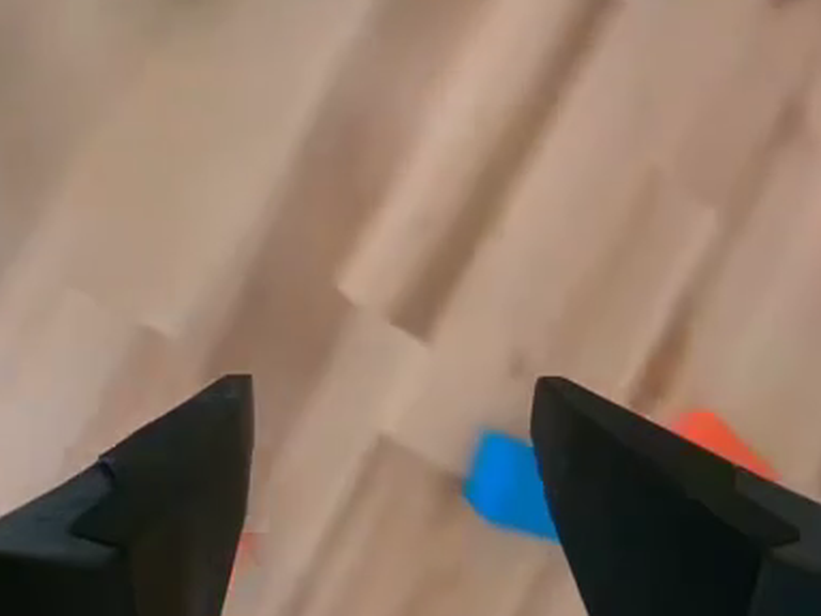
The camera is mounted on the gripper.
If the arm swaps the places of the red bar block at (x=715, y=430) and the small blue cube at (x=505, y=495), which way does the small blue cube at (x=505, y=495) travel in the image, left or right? Right
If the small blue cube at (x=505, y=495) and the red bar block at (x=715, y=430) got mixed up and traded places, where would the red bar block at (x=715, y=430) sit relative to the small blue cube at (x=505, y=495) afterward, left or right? Left
